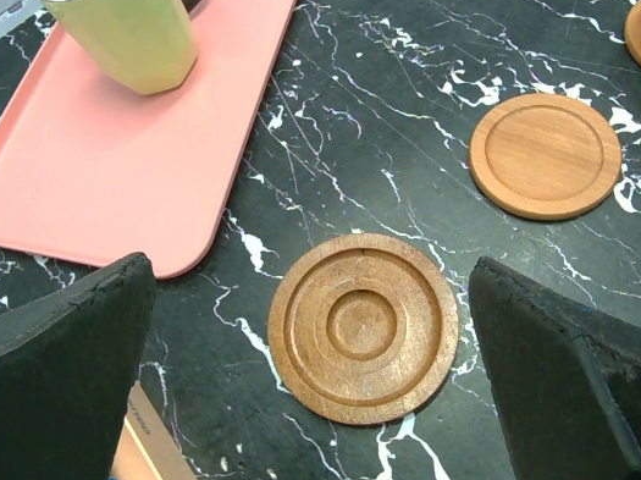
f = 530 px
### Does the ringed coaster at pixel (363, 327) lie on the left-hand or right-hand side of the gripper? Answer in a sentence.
Horizontally, the ringed coaster at pixel (363, 327) is offset from the gripper to the right.

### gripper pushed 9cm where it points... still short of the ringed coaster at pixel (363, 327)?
No

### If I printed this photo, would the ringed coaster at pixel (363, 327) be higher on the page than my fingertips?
No.

